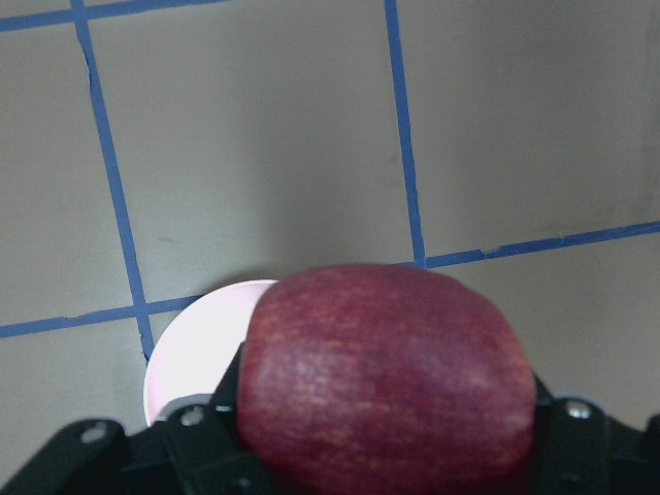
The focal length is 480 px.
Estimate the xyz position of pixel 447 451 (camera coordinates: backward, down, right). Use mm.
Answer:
(-100, 43, 22)

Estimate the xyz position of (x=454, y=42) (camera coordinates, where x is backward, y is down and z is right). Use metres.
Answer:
(-0.396, -0.167, 0.095)

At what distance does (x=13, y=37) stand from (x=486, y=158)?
39.1cm

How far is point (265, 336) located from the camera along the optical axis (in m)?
0.114

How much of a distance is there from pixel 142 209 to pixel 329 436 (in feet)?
1.134

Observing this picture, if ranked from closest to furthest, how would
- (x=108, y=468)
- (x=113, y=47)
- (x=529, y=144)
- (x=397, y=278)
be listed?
(x=108, y=468) < (x=397, y=278) < (x=113, y=47) < (x=529, y=144)

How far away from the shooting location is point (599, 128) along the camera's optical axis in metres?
0.414

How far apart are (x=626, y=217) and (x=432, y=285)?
1.254 feet

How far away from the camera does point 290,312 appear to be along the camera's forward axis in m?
0.115

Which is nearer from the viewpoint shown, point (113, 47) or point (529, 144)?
point (113, 47)

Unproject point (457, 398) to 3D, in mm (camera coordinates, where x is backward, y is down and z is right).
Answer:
(-102, 32, 25)

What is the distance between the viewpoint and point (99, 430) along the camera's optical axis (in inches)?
3.99

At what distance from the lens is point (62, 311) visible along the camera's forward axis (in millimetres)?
404

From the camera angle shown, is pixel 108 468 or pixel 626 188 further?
pixel 626 188

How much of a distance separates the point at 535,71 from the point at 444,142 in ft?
0.315

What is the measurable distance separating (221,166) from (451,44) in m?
0.214

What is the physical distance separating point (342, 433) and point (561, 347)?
15.67 inches

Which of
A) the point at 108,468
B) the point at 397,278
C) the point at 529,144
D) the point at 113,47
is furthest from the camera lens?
the point at 529,144

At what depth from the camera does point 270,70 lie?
1.279ft

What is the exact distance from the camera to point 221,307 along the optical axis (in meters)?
0.401

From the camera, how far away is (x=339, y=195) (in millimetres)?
406

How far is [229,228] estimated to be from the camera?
1.327 feet

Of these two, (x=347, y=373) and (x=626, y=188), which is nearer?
(x=347, y=373)
